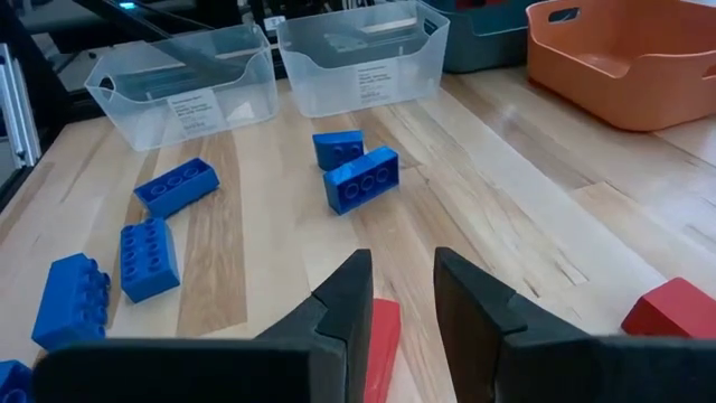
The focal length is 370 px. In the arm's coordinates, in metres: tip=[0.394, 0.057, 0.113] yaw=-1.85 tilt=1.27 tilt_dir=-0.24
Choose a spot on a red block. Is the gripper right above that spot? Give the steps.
Red block: pixel (382, 329)
Where the gripper would land: below the image
Error right in the image ≈ -0.013 m
Error up in the image ≈ 0.035 m
Image right, in the arm's axes = (cos(yaw), sin(yaw)) = (cos(-1.85), sin(-1.85)) = (-0.276, -0.961)
Image up, in the arm's axes = (-sin(yaw), cos(yaw)) = (0.961, -0.276)
Move = error right · image right + error up · image up = -0.013 · (-0.276, -0.961) + 0.035 · (0.961, -0.276) = (0.037, 0.003) m
Goal = tip + move = (0.394, 0.057) + (0.037, 0.003) = (0.431, 0.060) m
Distance to move = √(0.037² + 0.003²) = 0.037 m
Lined up (within 0.02 m)? 0.037 ≥ 0.02, so no
